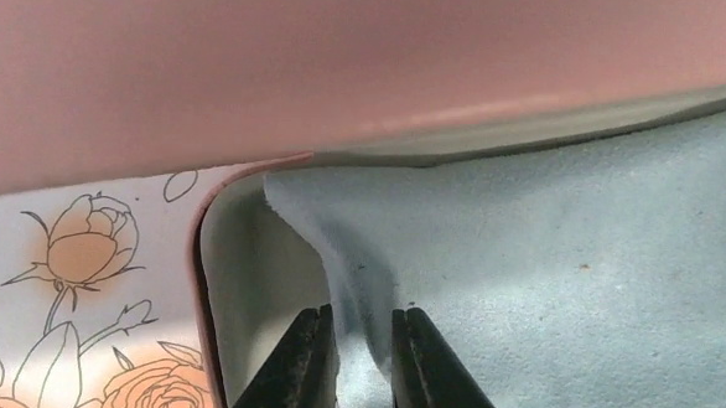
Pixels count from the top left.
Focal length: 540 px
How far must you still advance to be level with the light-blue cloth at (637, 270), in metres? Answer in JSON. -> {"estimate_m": 0.013}
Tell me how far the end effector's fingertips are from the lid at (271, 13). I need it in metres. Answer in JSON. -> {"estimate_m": 0.061}
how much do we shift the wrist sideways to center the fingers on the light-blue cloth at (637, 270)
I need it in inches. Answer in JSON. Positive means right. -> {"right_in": 2.1}
